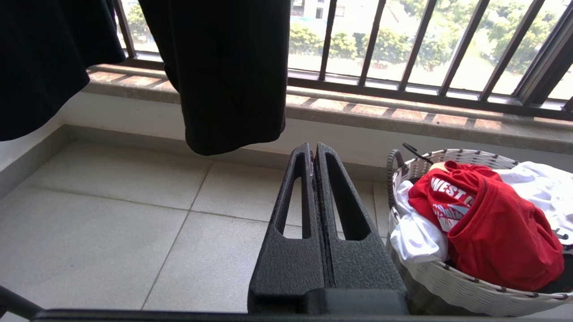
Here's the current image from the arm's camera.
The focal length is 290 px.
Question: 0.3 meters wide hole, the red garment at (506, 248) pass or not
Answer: Yes

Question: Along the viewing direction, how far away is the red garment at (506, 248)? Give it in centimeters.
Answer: Approximately 43.5 centimeters

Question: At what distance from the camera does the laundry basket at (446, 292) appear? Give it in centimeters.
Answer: Approximately 51.2 centimeters

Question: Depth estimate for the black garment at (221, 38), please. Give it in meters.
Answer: Approximately 0.278 meters

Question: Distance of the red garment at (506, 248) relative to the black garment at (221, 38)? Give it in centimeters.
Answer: Approximately 49.3 centimeters

